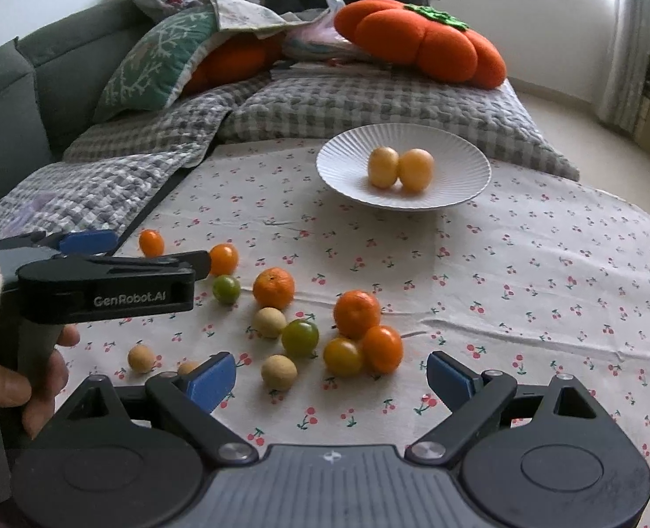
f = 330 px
Query: how far is the cherry-print cloth at pixel (532, 266) from the mandarin at pixel (357, 314) in real life
Measure in centimeters. A rough figure will do. Return JSON.
Result: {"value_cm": 21}
Query: how far is the orange tomato at pixel (382, 348) from the white ribbed plate at pixel (343, 165) in real life
Measure in centimeters. A rough figure will do. Return JSON.
Result: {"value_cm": 25}
Query: how far is the surface at (576, 141) from the surface at (486, 496) in real life
Measure in centimeters. A rough figure will do. Return JSON.
Result: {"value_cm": 200}
Query: how far is the surface at (295, 30) from the surface at (363, 331) in real life
Measure in centimeters. A rough figure will do. Return JSON.
Result: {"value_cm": 73}
